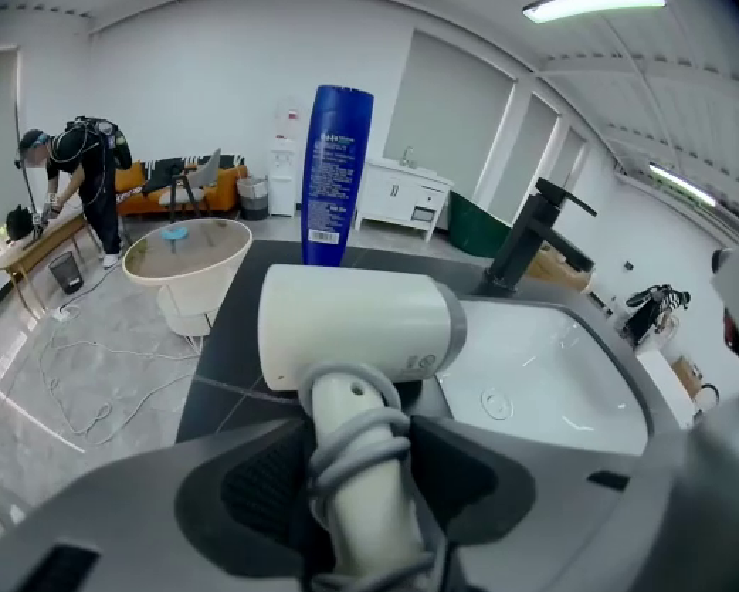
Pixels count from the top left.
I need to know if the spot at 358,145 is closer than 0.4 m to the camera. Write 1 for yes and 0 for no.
1
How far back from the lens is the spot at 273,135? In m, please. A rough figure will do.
1.79 m
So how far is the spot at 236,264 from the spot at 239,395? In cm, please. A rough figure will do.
80 cm
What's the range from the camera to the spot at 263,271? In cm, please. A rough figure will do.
20 cm
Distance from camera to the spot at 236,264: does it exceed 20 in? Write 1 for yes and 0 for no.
1
